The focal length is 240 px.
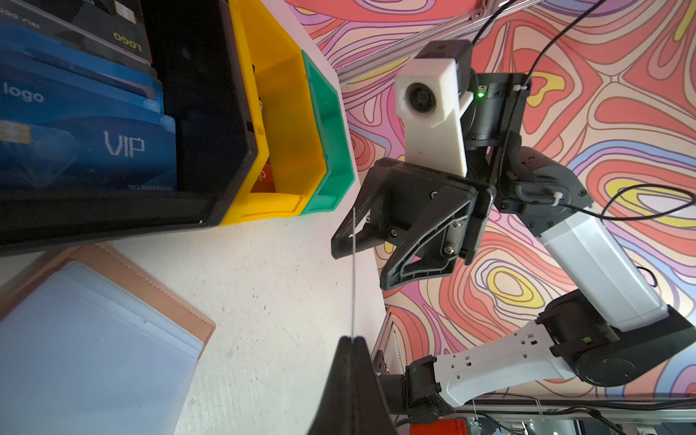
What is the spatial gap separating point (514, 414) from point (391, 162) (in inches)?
32.74

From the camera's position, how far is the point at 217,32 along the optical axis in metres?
0.17

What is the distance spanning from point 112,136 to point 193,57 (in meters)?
0.08

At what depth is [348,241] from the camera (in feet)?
0.57

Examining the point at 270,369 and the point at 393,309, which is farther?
the point at 393,309

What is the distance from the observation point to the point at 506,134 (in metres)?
0.23

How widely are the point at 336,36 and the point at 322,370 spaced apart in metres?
0.72

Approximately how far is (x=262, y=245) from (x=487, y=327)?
708 mm

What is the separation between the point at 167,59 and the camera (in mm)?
181

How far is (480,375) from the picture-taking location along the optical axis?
1.243 feet

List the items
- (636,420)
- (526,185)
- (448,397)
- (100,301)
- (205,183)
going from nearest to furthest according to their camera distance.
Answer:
(100,301)
(205,183)
(526,185)
(448,397)
(636,420)

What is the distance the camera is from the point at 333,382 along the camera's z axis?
0.07 m

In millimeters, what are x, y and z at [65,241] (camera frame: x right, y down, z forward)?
(-125, 12, 107)

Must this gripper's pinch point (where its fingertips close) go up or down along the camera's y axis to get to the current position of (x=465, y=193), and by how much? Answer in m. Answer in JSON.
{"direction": "up", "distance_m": 0.063}

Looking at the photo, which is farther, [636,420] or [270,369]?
[636,420]

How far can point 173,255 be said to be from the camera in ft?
0.59

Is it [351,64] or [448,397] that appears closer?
[448,397]

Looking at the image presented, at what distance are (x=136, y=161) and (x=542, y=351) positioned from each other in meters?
0.49

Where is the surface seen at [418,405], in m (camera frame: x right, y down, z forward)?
(0.120, 0.313, 0.423)

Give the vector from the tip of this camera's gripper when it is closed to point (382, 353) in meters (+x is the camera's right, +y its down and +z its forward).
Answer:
(0.080, 0.265, 0.493)

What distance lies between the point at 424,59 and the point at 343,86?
2.436 feet

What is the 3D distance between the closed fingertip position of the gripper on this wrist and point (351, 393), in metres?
0.03

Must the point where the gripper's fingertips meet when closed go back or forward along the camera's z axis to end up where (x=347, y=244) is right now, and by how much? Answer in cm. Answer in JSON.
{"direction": "forward", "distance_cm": 8.0}

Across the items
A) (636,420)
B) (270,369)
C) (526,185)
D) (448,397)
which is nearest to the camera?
(526,185)

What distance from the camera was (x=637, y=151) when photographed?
58.7 cm

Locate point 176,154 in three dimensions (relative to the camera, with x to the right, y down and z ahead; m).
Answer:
(-0.131, -0.041, 0.183)

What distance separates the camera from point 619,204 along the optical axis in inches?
23.51
